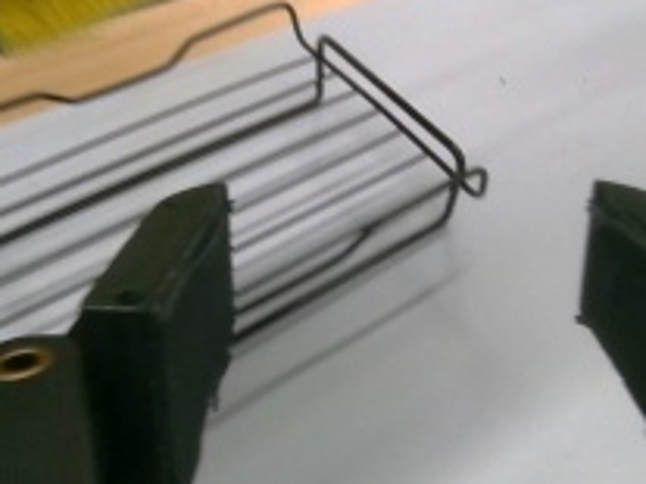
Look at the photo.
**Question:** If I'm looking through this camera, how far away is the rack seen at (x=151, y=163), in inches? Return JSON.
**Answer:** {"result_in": 13.7}

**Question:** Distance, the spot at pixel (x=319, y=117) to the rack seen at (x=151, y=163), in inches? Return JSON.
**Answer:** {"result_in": 3.7}

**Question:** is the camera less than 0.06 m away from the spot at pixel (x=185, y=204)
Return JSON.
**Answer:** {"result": false}

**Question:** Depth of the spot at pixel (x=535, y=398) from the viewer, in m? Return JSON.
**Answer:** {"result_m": 0.266}

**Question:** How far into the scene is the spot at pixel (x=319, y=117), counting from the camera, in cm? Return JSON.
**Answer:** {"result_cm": 36.9}

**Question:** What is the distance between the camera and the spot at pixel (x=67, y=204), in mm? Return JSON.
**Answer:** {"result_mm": 329}

